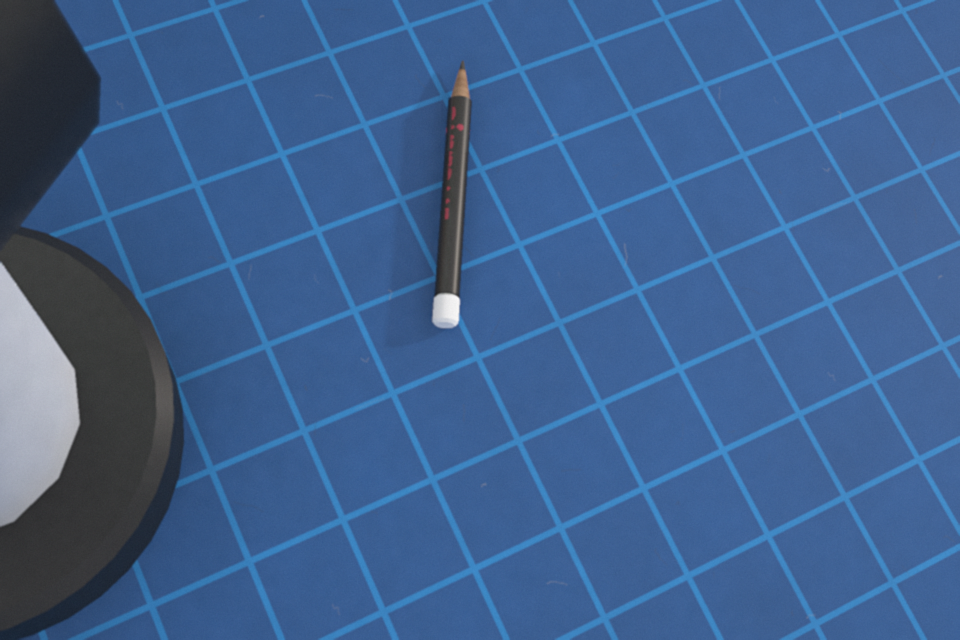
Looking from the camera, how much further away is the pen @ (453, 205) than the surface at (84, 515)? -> 7.2cm more distance.
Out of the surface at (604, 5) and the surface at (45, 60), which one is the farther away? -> The surface at (604, 5), by depth.
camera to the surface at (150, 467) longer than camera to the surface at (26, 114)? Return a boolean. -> True
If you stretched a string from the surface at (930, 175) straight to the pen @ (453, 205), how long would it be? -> 17.2cm
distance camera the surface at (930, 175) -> That's 40.4cm.
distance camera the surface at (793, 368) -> About 37.3cm.
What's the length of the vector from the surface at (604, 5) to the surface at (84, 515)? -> My estimate is 24.6cm.
